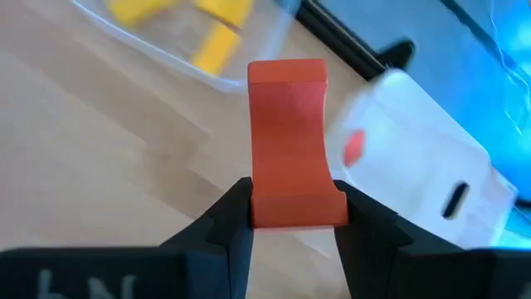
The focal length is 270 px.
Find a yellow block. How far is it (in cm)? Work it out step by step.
Pixel: (211, 58)
Edge pixels: (203, 70), (228, 29)
Span in pixels = sqrt((228 - 203)^2 + (70 - 29)^2) = 48 px
Physical span ≈ 5.6 cm
Depth = focal length * physical span / span in pixels = 270 * 5.6 / 48 = 31.5 cm
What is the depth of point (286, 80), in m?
0.093
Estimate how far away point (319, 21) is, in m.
0.351
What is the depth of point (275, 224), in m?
0.082
